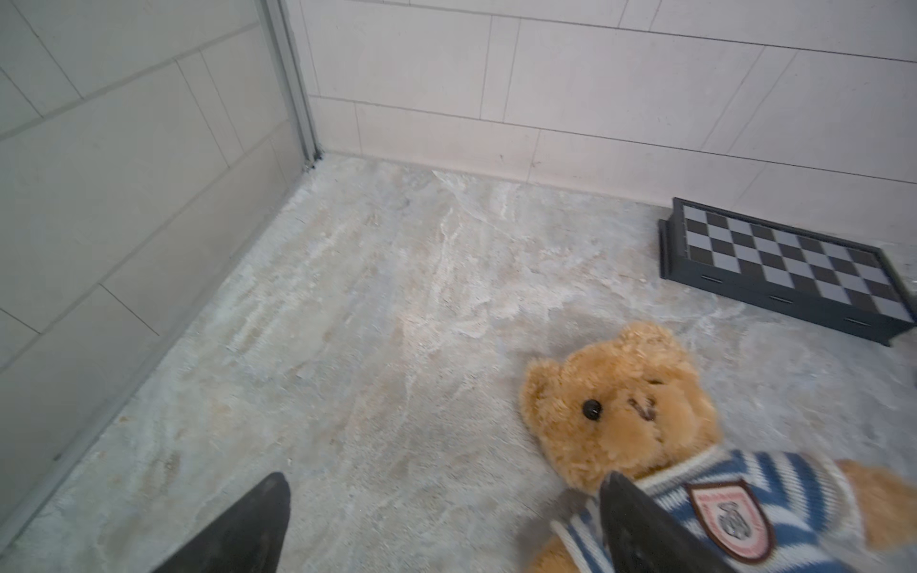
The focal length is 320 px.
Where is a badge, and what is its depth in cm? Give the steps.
Pixel: (727, 508)
Edge pixels: (706, 532), (758, 503)
Apparent size = √((758 − 706)² + (532 − 503)²) = 60 px
True size ≈ 3.3 cm
Depth = focal length × true size / apparent size = 320 × 3.3 / 60 = 17.6 cm
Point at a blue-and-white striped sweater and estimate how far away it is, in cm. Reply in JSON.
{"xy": [800, 486], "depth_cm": 17.8}
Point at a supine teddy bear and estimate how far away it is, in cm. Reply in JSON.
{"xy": [619, 410], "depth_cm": 21.1}
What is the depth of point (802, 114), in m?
0.427
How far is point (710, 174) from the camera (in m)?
0.499
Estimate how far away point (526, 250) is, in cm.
44.0
